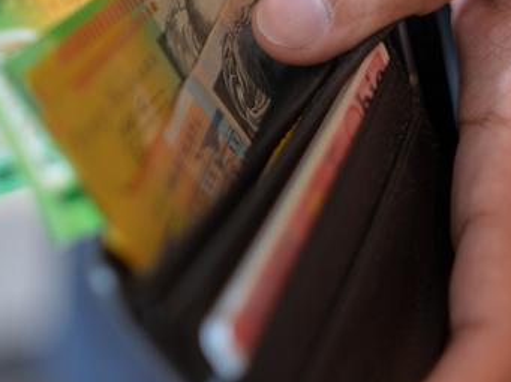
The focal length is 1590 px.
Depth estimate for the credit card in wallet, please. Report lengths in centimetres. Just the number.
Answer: 30.9
